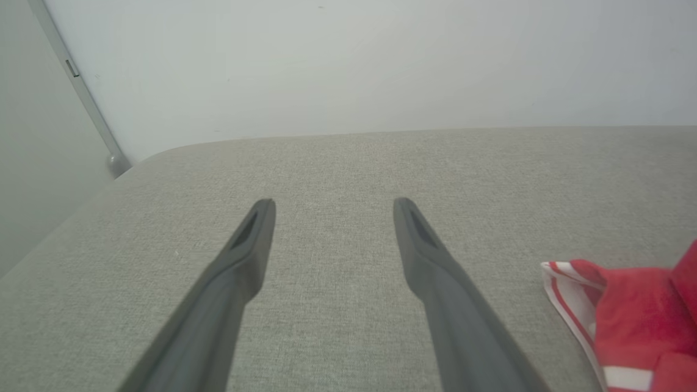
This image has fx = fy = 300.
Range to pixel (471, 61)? 0.561 metres
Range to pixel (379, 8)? 0.522 metres
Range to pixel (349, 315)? 0.201 metres
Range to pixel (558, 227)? 0.247 metres
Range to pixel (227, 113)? 0.675 metres
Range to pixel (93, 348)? 0.196 metres
